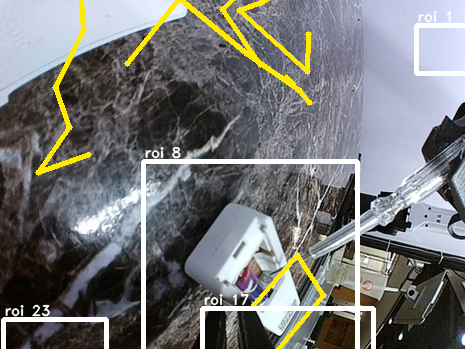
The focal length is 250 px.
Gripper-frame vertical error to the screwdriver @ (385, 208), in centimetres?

That's 3 centimetres up, gripper frame.

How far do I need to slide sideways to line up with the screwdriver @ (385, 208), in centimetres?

It's 7 centimetres right.

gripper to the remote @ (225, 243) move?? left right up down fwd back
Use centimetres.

0 centimetres left, 3 centimetres up and 1 centimetre forward from the fingertips.

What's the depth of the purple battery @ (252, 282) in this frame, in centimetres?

10 centimetres, roughly.

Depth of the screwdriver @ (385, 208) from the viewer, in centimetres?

It's about 10 centimetres away.

